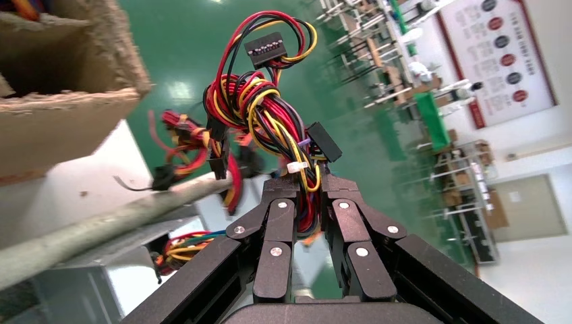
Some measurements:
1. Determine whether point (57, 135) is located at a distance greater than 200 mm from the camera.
yes
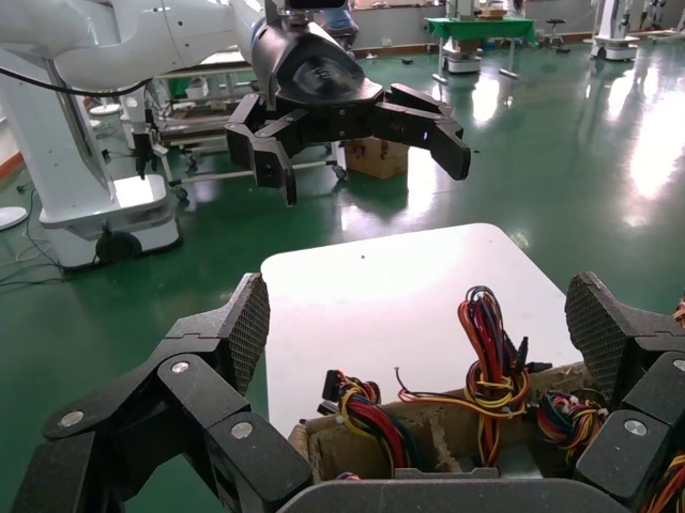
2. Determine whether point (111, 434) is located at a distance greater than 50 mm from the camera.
yes
